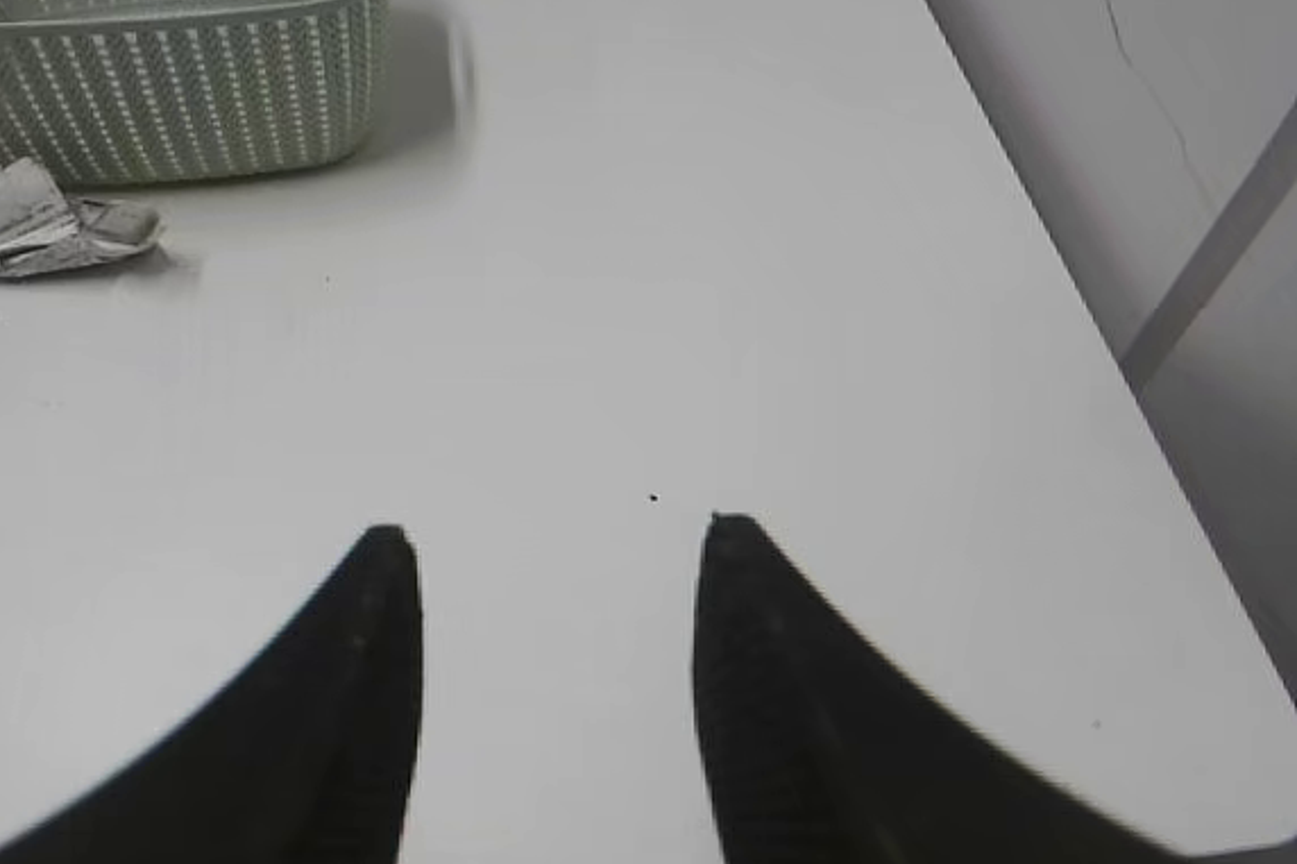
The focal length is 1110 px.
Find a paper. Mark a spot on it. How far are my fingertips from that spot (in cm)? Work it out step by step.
Where the fingertips would meet: at (565, 608), depth ≈ 12.1 cm
Paper: at (14, 230), depth ≈ 43.9 cm
Forward = object depth − fingertip depth = 43.9 − 12.1 = 31.8 cm
Right of the fingertips ≈ -21.9 cm
Down from the fingertips ≈ -8.2 cm
Distance = √(forward² + right² + down²) = √(31.8² + (-21.9)² + (-8.2)²) = 39.5 cm
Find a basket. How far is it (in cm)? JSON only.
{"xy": [100, 26], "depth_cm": 40.0}
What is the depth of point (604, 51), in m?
0.545
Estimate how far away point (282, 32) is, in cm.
41.8
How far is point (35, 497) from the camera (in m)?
0.383
